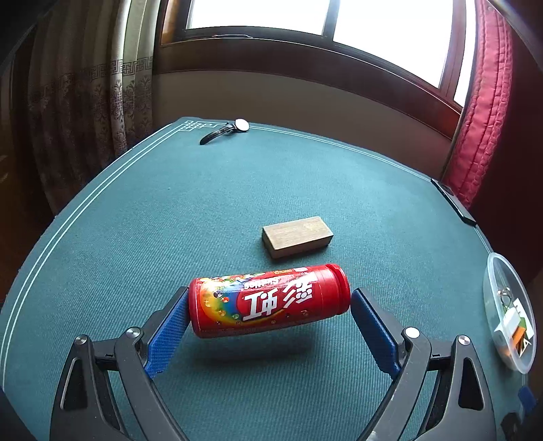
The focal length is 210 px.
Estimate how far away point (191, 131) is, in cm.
36.6
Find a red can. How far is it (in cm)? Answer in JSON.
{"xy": [240, 304], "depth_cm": 9.7}
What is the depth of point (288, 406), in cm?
9.4
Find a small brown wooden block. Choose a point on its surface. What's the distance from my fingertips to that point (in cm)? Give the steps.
Where the fingertips would meet: pixel (271, 284), depth: about 13.1 cm
Small brown wooden block: pixel (291, 237), depth: about 17.5 cm
Forward = object depth - fingertip depth = 17.5 - 13.1 = 4.4 cm
Right of the fingertips: about 1.6 cm
Down from the fingertips: about -2.8 cm
Total distance = sqrt(forward^2 + right^2 + down^2) = sqrt(4.4^2 + 1.6^2 + (-2.8)^2) = 5.5 cm
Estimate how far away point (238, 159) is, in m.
0.291
